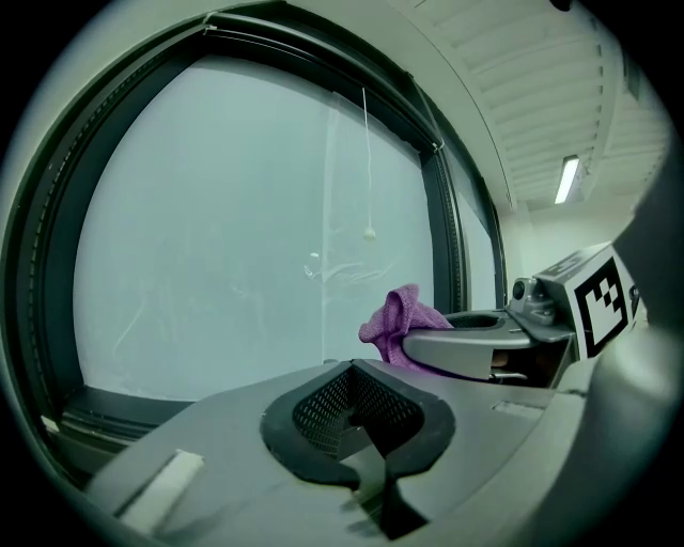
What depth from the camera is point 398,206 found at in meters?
0.398

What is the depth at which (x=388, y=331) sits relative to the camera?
0.130m

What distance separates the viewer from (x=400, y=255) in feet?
1.249

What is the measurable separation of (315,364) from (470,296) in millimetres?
499

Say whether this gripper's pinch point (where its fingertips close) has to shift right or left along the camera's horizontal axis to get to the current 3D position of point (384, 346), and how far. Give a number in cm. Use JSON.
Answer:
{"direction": "right", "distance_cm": 2.9}

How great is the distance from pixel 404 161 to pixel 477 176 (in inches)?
73.73

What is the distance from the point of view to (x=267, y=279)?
0.214 m

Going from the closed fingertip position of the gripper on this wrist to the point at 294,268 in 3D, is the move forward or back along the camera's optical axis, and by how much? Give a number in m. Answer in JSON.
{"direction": "forward", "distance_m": 0.127}

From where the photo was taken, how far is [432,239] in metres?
0.482

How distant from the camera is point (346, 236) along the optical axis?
0.296 m

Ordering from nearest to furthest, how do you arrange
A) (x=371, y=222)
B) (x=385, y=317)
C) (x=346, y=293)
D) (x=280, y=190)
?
(x=385, y=317)
(x=280, y=190)
(x=346, y=293)
(x=371, y=222)

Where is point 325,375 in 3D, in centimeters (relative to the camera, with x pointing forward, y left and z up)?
(8.4, 1.0, -5.9)

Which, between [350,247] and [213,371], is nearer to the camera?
[213,371]

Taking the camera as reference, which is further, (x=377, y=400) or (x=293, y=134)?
(x=293, y=134)

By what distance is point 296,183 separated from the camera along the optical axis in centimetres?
24.7

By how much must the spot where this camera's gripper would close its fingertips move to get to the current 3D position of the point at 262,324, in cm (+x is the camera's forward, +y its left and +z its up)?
(9.5, 12.0, -1.6)

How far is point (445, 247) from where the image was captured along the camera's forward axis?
449 millimetres

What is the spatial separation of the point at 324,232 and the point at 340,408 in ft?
0.805

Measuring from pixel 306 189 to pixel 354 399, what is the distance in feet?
0.959

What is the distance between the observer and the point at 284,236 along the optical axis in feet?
0.762

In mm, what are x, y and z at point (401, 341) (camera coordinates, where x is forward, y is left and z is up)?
(130, -50, -59)

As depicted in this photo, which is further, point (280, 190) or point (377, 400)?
point (280, 190)

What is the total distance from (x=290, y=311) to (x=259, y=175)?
217 millimetres

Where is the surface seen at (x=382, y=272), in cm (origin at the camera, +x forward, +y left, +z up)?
(34.0, -8.3, 0.2)

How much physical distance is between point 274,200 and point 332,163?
155 millimetres

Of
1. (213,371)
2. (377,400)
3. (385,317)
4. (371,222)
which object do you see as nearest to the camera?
(377,400)

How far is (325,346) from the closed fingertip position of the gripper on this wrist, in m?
0.164
